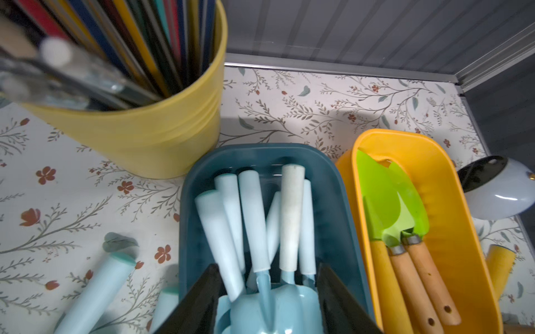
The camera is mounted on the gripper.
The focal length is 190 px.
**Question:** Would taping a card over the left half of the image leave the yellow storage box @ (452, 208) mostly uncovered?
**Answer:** yes

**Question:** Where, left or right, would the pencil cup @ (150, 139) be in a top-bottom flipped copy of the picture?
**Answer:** left

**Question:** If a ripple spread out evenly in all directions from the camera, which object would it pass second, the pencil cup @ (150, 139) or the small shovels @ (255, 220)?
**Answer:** the small shovels

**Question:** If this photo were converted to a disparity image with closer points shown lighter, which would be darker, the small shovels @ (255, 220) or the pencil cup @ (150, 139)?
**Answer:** the small shovels

